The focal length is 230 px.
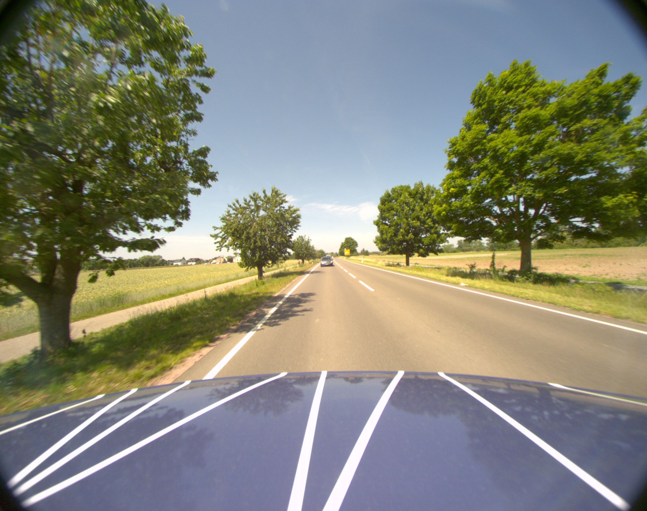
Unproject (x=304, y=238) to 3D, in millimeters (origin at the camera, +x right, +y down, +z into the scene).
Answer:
(-4950, -4624, 54819)

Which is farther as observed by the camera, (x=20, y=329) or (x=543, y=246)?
(x=543, y=246)

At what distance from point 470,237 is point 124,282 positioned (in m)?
29.6

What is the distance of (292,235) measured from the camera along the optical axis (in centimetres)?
2101

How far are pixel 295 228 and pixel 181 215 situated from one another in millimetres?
14233

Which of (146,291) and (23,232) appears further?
(146,291)

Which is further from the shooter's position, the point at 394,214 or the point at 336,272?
the point at 394,214

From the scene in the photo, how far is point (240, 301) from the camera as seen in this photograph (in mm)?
9090

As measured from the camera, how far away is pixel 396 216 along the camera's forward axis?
25.1 meters

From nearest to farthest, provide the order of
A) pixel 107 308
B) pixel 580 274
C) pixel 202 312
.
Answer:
1. pixel 202 312
2. pixel 107 308
3. pixel 580 274

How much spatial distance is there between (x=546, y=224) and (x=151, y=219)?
42.4 feet

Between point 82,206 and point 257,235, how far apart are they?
1319 cm

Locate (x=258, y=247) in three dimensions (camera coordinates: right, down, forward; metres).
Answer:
(-5.08, -0.80, 17.56)

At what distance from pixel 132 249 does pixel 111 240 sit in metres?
0.86

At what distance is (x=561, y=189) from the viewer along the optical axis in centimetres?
792

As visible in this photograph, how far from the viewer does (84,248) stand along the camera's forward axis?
4.30 meters

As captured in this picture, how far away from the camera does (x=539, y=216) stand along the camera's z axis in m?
10.6

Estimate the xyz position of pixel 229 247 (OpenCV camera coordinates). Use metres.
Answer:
(-7.73, -0.84, 18.38)

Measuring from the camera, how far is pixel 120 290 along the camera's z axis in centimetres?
1532

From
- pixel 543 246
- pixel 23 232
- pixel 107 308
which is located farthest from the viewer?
pixel 107 308

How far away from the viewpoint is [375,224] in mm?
28450

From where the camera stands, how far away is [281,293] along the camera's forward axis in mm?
10497

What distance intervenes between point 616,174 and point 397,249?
17.4 m
